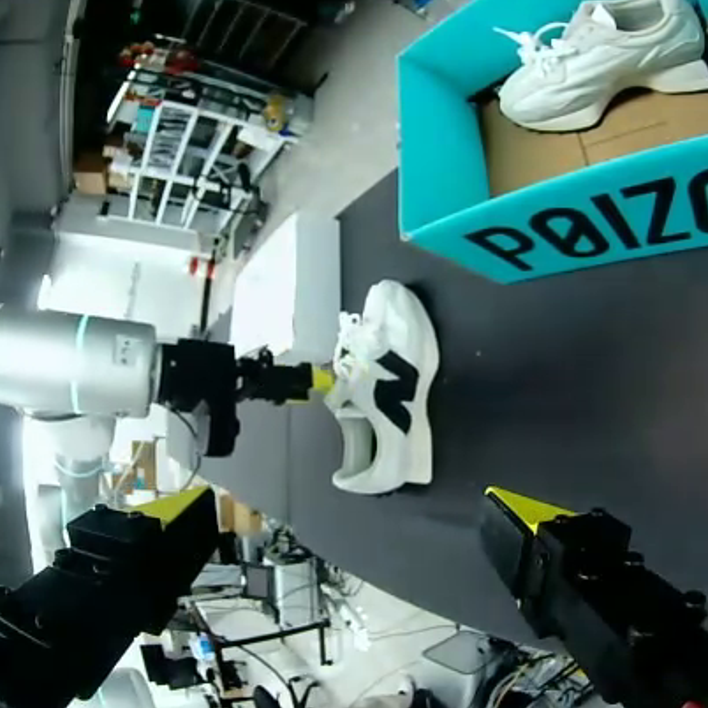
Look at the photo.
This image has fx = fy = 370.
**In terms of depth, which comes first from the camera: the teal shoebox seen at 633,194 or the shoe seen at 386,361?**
The teal shoebox sits closer.

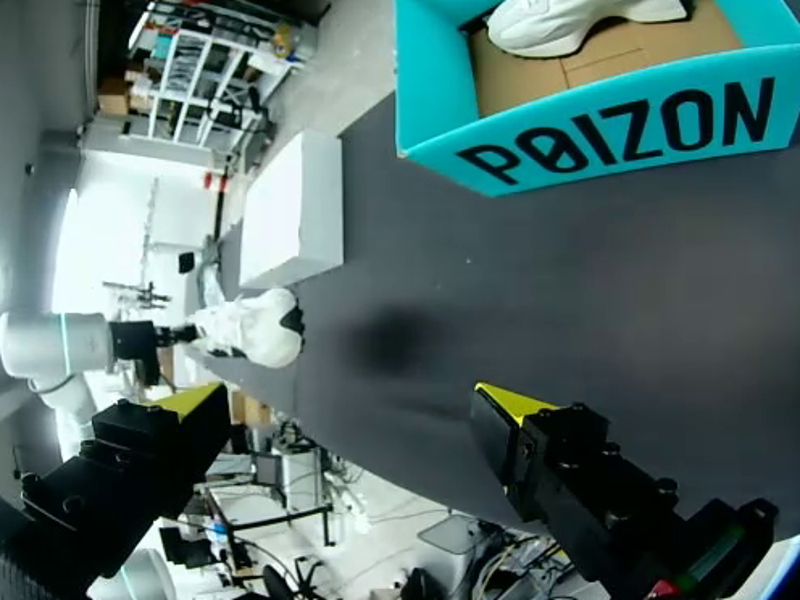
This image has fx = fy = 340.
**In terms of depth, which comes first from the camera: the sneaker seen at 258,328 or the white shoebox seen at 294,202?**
The sneaker sits closer.

